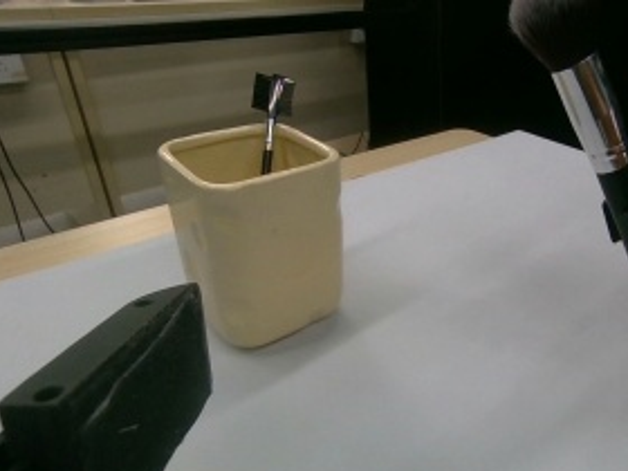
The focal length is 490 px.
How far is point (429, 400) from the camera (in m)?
0.27
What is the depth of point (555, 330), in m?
0.32
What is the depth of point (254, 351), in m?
0.29
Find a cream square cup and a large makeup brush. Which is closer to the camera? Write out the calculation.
Cream square cup: pixel (259, 223), depth ≈ 24.4 cm
Large makeup brush: pixel (555, 25), depth ≈ 18.4 cm
Comparison: 18.4 < 24.4
Closer: large makeup brush
